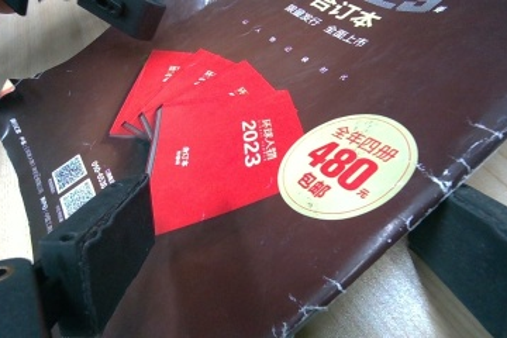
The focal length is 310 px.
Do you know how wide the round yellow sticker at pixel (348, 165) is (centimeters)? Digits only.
4.0
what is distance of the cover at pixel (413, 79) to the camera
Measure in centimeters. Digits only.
10.0
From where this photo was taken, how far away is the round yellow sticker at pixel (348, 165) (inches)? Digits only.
3.5
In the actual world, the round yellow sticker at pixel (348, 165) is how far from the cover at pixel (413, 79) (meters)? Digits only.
0.039
